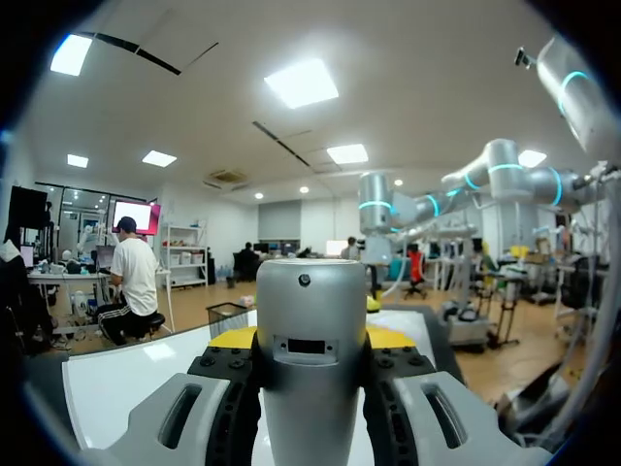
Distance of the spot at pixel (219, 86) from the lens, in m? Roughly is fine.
1.5 metres.
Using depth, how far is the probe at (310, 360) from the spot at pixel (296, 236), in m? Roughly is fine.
5.7 metres.
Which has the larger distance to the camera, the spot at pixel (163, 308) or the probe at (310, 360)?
The spot at pixel (163, 308).
